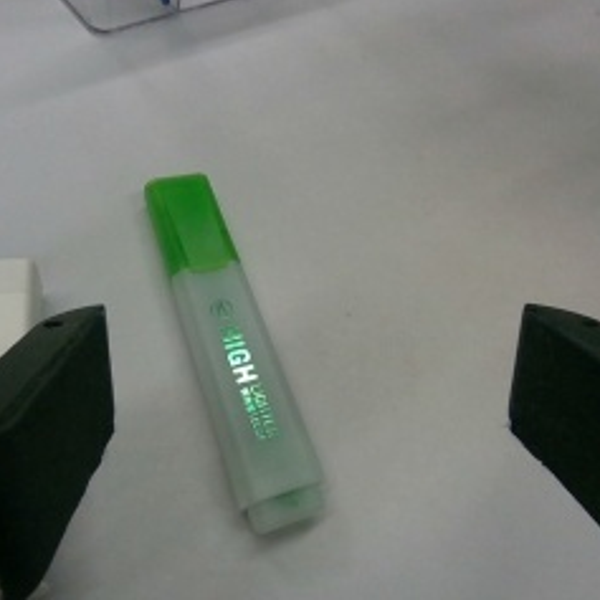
<question>Measured side to side, is the green highlighter at pixel column 267, row 446 larger than 4.1 centimetres? (yes/no)</question>
<answer>no</answer>
<question>I'd like the real length of the green highlighter at pixel column 267, row 446, please. Use centimeters.</question>
<answer>11.9 centimetres</answer>
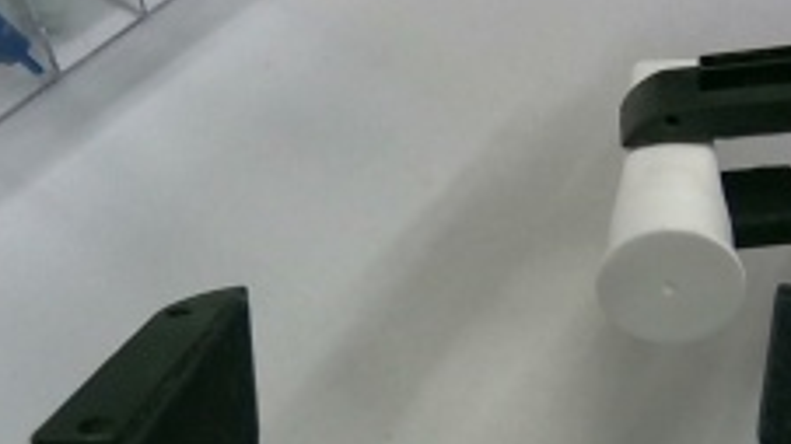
<question>Measured side to side, is the white tube at pixel column 670, row 284 larger than 5 centimetres? (yes/no)</question>
<answer>no</answer>
